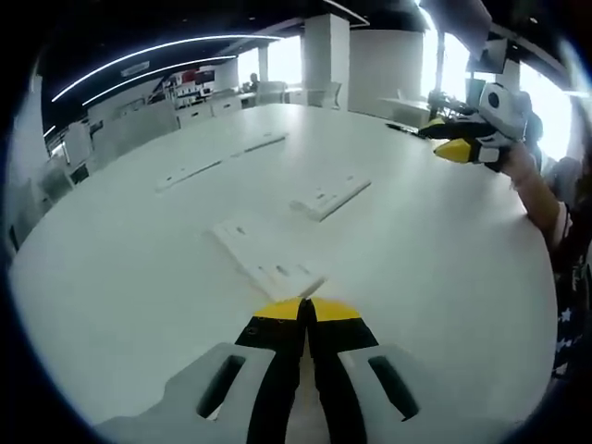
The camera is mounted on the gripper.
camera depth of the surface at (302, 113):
69.2 centimetres
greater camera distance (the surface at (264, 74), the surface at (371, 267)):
the surface at (264, 74)
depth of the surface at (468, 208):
20.9 centimetres
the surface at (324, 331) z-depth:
7.6 centimetres
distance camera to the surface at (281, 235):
18.4 centimetres
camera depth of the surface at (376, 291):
13.4 centimetres
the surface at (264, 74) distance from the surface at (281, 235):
574.3 centimetres
